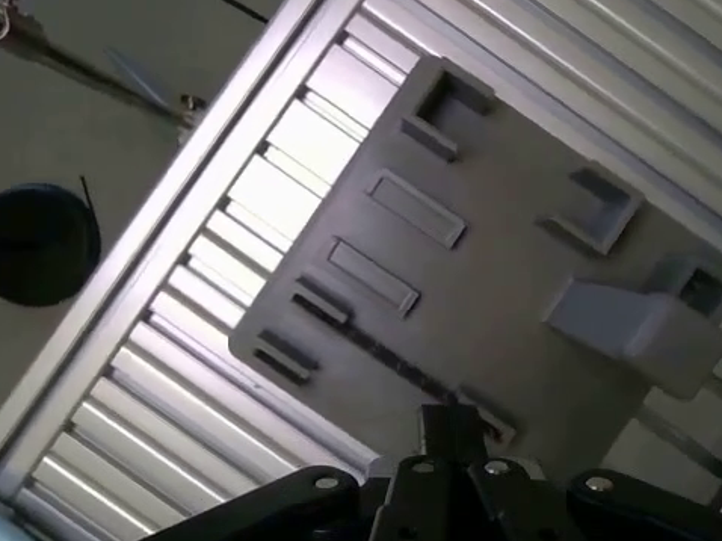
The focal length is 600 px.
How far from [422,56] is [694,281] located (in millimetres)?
198

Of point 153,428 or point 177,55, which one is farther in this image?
point 177,55

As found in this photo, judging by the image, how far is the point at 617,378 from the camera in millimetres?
337

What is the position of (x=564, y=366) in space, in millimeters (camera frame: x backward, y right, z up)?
(-336, 116, -55)

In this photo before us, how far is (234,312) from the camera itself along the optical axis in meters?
0.353

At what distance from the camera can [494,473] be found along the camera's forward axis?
4.42 inches

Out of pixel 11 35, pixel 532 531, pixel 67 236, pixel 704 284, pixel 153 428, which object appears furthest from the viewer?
pixel 67 236

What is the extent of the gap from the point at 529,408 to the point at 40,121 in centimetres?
118.5

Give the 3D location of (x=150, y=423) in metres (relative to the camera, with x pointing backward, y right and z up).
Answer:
(-0.359, -0.122, -0.089)

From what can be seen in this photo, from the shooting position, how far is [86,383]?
359mm

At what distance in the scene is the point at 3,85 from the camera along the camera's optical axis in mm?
1198

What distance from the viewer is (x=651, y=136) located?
33.4cm

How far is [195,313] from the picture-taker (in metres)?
0.355

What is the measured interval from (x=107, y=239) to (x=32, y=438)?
90.6cm

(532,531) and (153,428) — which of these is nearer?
(532,531)

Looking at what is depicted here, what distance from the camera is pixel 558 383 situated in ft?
1.106

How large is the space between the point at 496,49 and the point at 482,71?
0.016m

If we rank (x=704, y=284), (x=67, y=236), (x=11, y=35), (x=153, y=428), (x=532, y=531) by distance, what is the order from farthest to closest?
(x=67, y=236), (x=11, y=35), (x=153, y=428), (x=704, y=284), (x=532, y=531)

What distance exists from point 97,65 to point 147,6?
0.152m

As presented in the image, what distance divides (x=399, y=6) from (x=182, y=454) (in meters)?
0.290

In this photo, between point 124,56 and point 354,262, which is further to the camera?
point 124,56

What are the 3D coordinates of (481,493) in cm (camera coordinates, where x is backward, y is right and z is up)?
(-10.6, 2.1, -3.9)

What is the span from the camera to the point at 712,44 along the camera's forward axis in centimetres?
32.9
